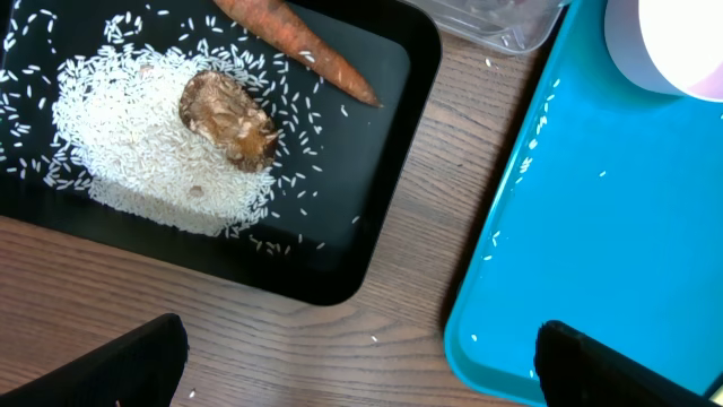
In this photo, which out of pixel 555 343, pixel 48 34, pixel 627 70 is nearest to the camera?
pixel 555 343

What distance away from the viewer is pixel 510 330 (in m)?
0.288

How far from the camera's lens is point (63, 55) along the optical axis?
23.2 cm

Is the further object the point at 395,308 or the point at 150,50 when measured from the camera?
the point at 395,308

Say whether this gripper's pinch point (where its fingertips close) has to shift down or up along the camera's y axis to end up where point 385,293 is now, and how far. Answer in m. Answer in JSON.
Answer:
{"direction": "down", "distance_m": 0.033}

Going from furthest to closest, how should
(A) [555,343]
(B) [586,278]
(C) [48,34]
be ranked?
(B) [586,278] → (C) [48,34] → (A) [555,343]

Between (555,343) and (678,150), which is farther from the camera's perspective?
(678,150)

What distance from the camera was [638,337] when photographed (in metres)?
0.297

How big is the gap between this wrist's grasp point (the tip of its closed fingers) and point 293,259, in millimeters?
176

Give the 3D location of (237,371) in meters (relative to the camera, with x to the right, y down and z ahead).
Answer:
(-0.096, 0.128, 0.281)

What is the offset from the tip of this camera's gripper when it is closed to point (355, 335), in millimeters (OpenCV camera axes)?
(-5, 67, 187)

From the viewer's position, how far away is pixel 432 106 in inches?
10.09

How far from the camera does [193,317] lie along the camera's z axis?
271 mm

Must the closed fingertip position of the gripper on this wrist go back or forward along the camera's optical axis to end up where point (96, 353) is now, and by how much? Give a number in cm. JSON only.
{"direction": "back", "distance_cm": 2.5}

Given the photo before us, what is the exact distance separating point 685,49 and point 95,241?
42.3cm

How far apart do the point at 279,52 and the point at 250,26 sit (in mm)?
24

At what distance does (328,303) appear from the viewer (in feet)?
0.828

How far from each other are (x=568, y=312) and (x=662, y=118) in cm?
16.1

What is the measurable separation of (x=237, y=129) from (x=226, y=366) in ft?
0.593

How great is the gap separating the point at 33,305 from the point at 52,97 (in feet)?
0.487

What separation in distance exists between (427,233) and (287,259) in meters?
0.104

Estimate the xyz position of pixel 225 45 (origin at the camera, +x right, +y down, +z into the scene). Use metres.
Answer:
(-0.089, -0.103, 0.237)

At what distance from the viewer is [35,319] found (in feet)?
0.863

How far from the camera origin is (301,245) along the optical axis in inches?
10.37

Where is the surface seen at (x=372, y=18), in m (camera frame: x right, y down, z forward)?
(0.006, -0.118, 0.231)

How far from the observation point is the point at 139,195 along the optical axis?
0.250 metres

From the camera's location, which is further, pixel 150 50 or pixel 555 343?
pixel 150 50
